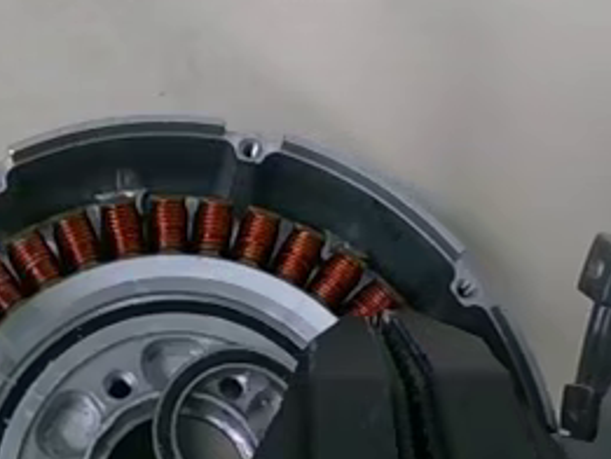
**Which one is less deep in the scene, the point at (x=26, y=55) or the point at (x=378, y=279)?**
Pretty sure it's the point at (x=378, y=279).

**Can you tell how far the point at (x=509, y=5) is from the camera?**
Looks like 6.6 inches.

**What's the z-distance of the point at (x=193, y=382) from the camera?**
4.6 inches, roughly.

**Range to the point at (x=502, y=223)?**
It's about 6.0 inches away.

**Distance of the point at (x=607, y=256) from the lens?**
It's 4.4 inches away.

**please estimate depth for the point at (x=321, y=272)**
The point at (x=321, y=272) sits about 4.9 inches away.

